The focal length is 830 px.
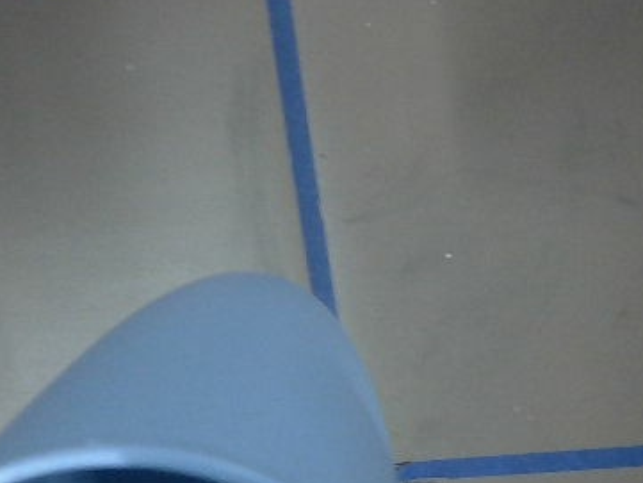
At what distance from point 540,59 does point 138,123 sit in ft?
0.549

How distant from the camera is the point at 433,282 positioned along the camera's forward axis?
35.2cm

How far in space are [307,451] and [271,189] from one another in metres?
0.232

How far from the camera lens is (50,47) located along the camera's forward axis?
0.348 meters

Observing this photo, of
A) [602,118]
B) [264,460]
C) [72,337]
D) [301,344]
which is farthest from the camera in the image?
[72,337]

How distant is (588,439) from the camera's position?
36.1 cm

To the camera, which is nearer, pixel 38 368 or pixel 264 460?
pixel 264 460

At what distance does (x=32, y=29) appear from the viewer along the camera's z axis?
34.7cm

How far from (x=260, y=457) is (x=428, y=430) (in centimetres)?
26.4

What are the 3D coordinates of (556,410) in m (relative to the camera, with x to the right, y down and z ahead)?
(0.102, 0.074, 0.360)

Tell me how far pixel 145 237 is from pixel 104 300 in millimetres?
36

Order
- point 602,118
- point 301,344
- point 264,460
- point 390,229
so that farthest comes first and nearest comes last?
point 390,229 > point 602,118 > point 301,344 > point 264,460

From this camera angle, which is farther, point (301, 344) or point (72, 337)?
point (72, 337)

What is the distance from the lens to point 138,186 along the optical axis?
35.9 centimetres

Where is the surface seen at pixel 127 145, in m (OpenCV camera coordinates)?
(-0.083, -0.041, 0.355)

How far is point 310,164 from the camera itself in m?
0.346

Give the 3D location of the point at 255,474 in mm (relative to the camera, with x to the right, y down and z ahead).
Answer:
(-9, 32, 113)

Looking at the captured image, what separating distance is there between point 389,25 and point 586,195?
4.13 inches

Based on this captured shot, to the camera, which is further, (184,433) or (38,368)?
(38,368)

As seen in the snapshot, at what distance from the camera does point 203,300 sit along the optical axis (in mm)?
185

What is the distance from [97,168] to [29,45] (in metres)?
0.058

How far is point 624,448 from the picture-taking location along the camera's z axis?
14.18 inches

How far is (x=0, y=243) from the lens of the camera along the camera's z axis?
14.71 inches
